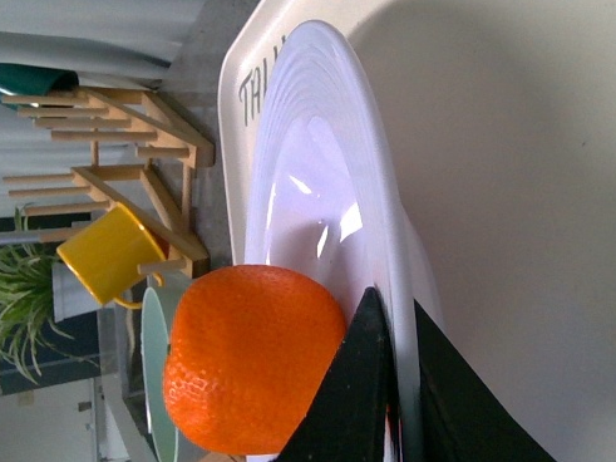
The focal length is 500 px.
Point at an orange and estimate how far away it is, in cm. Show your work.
Position in the image: (259, 330)
Endpoints: (200, 446), (285, 269)
Size in pixels = √((285 - 200)² + (446 - 269)²) = 196 px
Actual size ≈ 6.6 cm
Depth = focal length · actual size / size in pixels = 500 · 6.6 / 196 = 16.8 cm
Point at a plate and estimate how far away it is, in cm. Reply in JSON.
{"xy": [325, 217], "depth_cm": 20.7}
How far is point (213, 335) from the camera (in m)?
0.165
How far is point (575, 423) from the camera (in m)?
0.123
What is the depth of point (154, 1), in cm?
41.6
